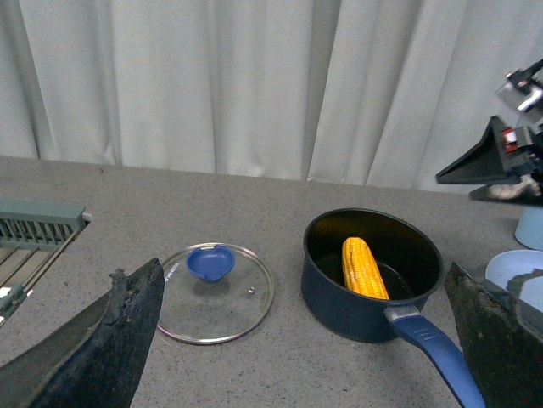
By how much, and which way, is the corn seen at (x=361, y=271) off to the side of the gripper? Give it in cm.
Best guess: 10.3 centimetres to the right.
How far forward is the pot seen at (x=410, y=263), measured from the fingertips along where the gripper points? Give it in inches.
Around 11.4 inches forward.
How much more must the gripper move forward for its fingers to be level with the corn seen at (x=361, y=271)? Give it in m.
Approx. 0.249 metres.
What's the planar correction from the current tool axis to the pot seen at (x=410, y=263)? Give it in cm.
Move the gripper 18.4 centimetres to the right and 23.2 centimetres down.
